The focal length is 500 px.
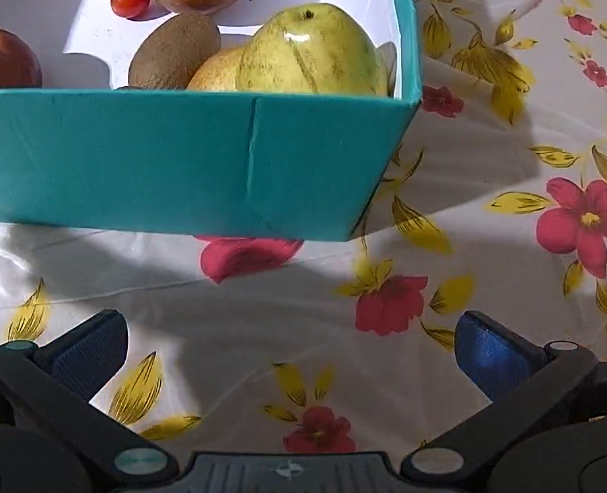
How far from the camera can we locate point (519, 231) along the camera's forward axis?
273mm

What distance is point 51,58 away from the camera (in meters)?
0.271

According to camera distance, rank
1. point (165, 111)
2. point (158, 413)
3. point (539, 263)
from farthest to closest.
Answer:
point (539, 263), point (158, 413), point (165, 111)

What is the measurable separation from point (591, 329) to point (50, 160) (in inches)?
11.30

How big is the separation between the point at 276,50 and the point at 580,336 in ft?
0.734

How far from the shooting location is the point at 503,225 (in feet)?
0.893

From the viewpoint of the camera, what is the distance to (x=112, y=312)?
0.120 meters

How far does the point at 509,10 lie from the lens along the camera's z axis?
0.354 meters

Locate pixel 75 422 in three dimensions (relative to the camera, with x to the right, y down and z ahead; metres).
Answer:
(-0.033, 0.026, 0.065)

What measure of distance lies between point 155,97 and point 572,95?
31.8 cm

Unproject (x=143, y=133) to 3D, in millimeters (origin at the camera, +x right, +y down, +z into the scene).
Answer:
(-54, -37, 160)

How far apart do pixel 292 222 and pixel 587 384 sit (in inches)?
6.47

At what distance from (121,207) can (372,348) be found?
0.131 meters

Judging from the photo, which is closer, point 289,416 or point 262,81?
point 262,81

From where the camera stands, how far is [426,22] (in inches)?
12.75

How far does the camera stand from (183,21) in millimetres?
253

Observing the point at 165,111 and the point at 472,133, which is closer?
the point at 165,111

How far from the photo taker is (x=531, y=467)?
5.5cm

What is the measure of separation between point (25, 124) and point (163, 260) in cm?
10.2

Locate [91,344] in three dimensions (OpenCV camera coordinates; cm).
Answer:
(-4.8, 2.3, 10.7)

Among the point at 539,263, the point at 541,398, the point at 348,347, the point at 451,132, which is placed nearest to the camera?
the point at 541,398

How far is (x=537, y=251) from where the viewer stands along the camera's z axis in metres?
0.270

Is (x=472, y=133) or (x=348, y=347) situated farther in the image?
(x=472, y=133)
